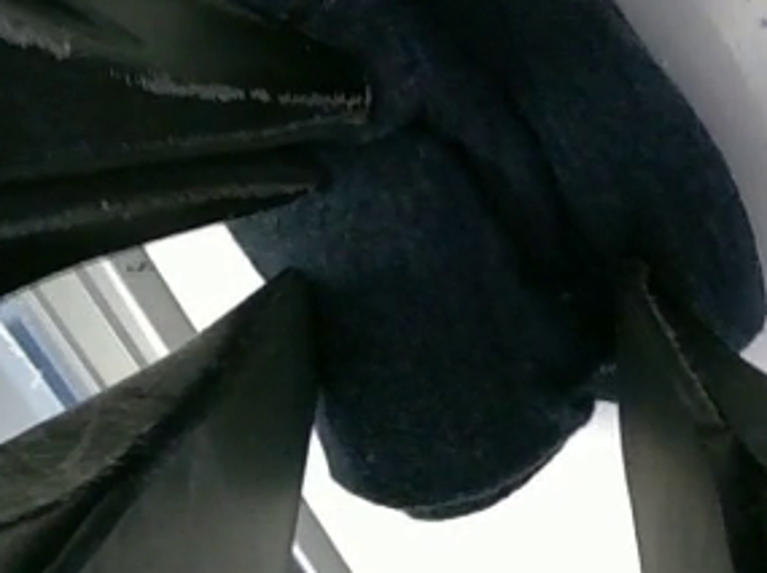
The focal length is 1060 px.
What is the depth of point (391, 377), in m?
0.141
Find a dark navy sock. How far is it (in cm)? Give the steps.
Location: (531, 162)
Opposite edges: (249, 256), (669, 81)
Size in pixels = sqrt((669 - 249)**2 + (256 - 81)**2) = 455 px
Actual size ~ 6.2 cm
Depth = focal length * actual size / size in pixels = 1060 * 6.2 / 455 = 14.4 cm
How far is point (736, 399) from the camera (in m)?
0.095
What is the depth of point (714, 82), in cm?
13.0
